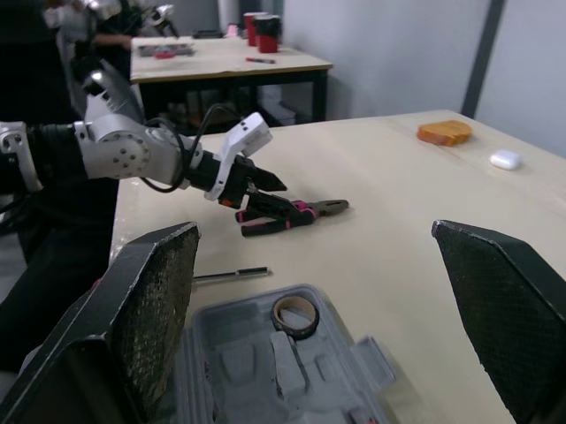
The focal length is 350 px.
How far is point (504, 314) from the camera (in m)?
0.07
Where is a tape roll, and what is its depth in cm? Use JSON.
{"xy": [297, 302], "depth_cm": 32.6}
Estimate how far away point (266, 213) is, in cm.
42.9
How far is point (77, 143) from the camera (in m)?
0.34
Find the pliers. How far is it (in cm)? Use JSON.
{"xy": [309, 212], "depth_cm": 44.3}
